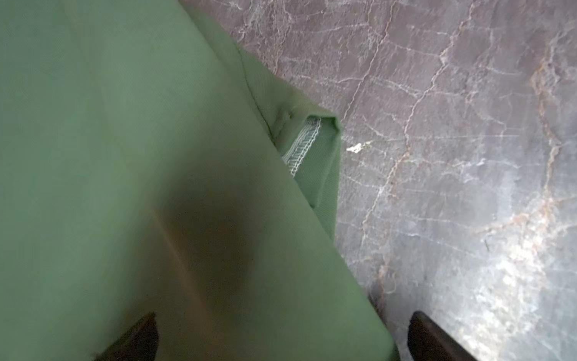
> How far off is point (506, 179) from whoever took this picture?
Approx. 11.5 cm.
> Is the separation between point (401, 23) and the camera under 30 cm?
Yep.
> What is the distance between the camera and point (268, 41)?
Approx. 15.9 cm.
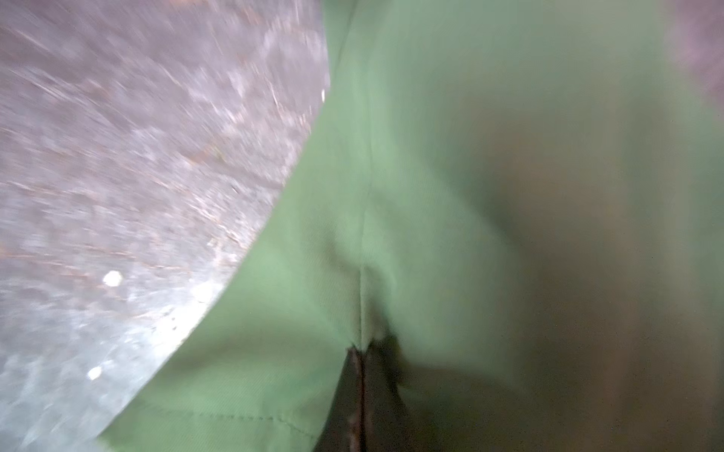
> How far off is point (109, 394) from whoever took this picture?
Approx. 12.8 cm.
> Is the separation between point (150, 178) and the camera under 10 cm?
Nope.
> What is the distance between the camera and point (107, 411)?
Approx. 12.7 cm.
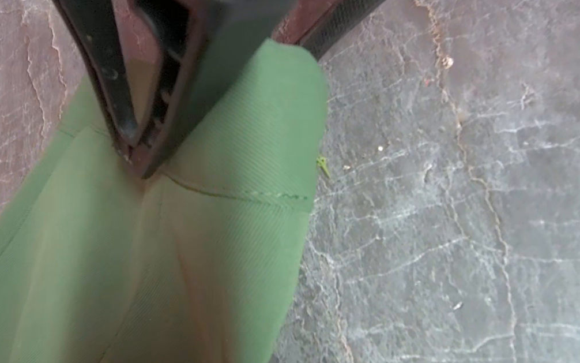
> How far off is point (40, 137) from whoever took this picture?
Approx. 21.1 cm.
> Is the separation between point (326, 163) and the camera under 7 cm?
Nope.
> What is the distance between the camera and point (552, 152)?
Approx. 14.5 cm.
